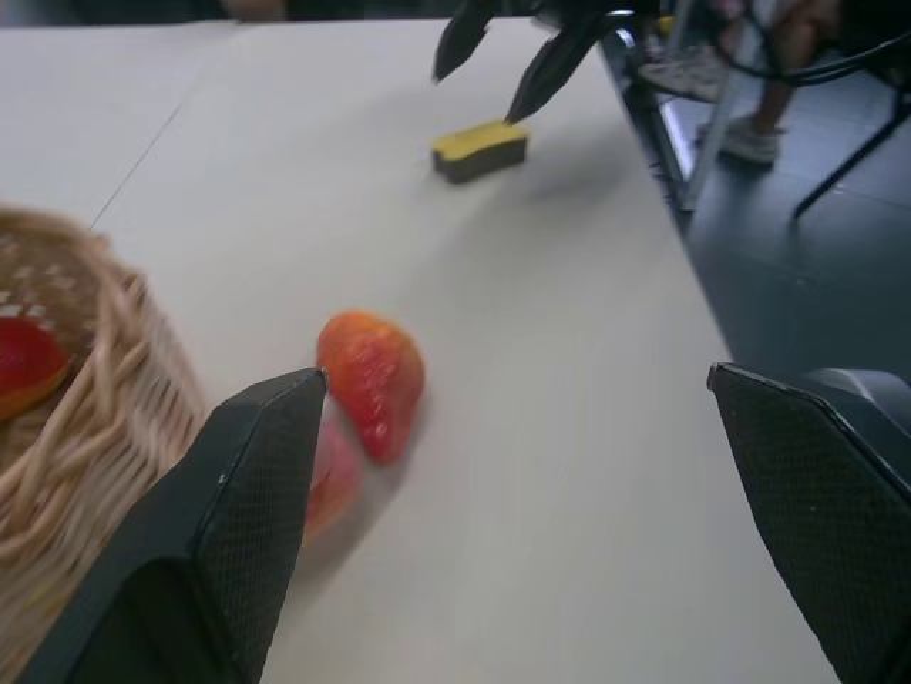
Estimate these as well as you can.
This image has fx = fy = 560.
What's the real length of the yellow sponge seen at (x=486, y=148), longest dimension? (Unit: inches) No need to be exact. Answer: 3 in
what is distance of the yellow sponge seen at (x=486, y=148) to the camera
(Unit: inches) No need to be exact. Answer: 16 in
